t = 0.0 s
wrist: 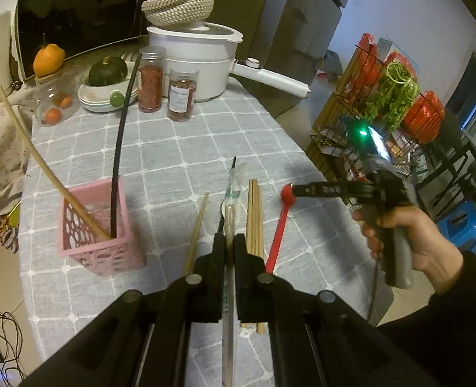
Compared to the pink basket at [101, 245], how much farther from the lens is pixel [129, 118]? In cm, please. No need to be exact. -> 23 centimeters
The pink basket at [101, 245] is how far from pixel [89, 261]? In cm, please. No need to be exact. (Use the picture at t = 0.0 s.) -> 5 centimeters
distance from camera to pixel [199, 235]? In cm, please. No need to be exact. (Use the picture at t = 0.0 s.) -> 27 centimeters
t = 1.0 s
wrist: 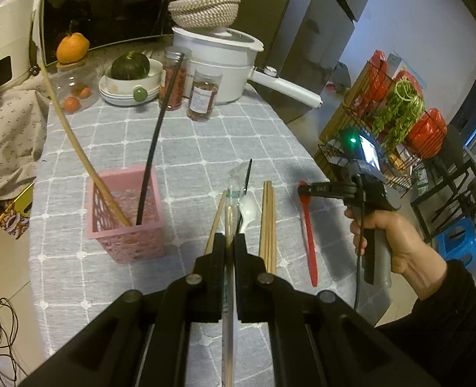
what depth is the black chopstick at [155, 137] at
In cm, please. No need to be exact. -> 19 centimeters
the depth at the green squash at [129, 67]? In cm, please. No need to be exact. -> 33 centimeters
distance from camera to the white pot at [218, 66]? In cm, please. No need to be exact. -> 37 centimeters
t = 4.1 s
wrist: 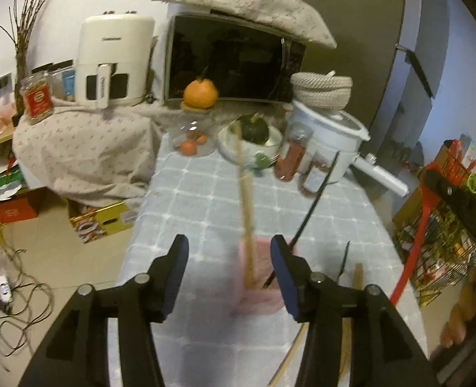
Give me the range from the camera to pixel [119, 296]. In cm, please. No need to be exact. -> 7 centimeters
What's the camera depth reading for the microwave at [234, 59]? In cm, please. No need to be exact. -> 47 centimeters
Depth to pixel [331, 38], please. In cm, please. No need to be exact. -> 46 centimeters
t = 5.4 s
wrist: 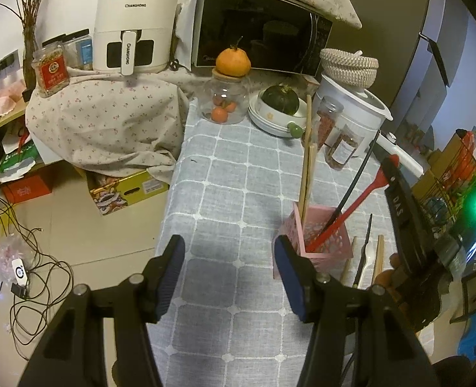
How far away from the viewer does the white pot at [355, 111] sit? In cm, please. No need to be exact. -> 40 centimeters
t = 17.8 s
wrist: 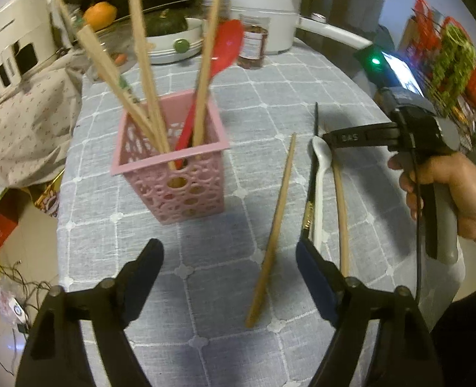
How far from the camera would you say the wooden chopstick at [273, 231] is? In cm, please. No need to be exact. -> 19 centimeters
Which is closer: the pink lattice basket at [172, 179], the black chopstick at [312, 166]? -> the pink lattice basket
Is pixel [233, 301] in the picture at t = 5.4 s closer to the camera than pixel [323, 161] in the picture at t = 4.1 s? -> yes
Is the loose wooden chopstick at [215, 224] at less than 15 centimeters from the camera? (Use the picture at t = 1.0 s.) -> no
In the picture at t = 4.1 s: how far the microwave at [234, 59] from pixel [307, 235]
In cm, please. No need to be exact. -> 49 centimeters
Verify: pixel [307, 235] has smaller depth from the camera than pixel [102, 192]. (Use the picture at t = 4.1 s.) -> yes
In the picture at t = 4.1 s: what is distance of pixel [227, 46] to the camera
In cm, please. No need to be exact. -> 43 centimeters
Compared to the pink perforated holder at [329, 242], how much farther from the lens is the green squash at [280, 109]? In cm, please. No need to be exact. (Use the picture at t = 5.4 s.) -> 20 centimeters
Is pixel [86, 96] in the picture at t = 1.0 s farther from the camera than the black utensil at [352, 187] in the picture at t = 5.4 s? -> yes
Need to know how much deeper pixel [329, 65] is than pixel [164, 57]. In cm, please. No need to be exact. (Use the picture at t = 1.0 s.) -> 59 centimeters
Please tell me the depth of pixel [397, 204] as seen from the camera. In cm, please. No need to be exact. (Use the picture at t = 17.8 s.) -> 21 centimeters
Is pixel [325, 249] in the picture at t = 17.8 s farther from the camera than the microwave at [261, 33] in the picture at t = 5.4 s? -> no
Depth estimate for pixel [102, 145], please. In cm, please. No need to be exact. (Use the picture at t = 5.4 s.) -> 46 centimeters
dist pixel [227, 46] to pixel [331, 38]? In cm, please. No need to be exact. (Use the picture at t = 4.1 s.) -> 36 centimeters
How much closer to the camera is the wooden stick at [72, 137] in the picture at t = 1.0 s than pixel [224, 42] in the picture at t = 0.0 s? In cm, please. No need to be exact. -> 20 centimeters
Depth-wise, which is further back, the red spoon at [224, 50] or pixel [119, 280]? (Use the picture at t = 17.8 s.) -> the red spoon at [224, 50]
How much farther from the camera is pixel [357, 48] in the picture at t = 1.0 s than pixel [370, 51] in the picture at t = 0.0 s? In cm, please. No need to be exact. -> 145 centimeters
